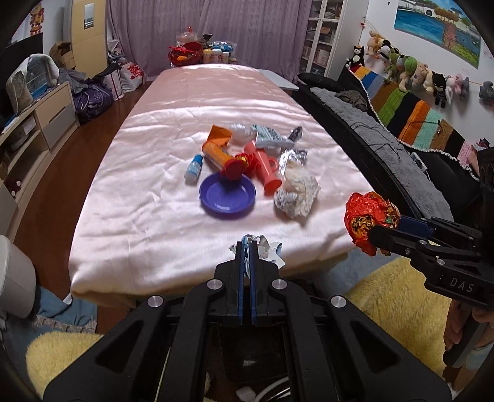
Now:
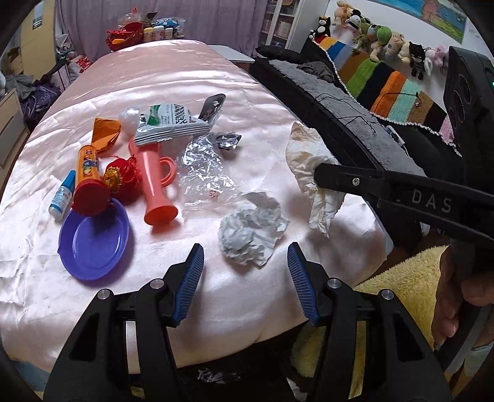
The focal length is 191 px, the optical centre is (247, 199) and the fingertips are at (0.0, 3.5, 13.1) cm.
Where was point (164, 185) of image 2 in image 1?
[273, 171]
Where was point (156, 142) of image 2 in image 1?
[266, 147]
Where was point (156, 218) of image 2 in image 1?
[269, 187]
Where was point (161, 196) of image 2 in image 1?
[273, 176]
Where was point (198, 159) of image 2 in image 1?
[289, 161]
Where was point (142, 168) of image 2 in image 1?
[260, 160]
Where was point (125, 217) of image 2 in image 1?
[251, 184]
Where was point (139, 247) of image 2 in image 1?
[257, 201]
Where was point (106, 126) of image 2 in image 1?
[221, 131]
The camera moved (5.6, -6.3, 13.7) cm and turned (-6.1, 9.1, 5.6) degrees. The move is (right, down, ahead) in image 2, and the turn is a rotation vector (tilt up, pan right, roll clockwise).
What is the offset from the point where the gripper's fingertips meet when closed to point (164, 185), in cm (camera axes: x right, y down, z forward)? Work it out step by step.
Match in image 1: (273, 171)
Lens distortion: too large to triangulate
Estimated depth ≈ 14.7 cm
Right of the camera ≈ -6.9 cm
Down from the camera ≈ -1.1 cm
Offset = (right, down, depth) - fingertips = (-6.9, -1.1, 14.7) - (0.0, 3.5, 13.1) = (-6.9, -4.6, 1.6) cm
Between the fingers? no
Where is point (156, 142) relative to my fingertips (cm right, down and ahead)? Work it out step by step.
Match in image 1: (266, 147)
Lens distortion: too large to triangulate
Estimated depth ≈ 15.0 cm
Right of the camera ≈ -8.1 cm
Down from the camera ≈ -5.1 cm
Offset = (right, down, depth) - fingertips = (-8.1, -5.1, 15.0) - (0.0, 3.5, 13.1) = (-8.1, -8.6, 1.9) cm
Between the fingers? no
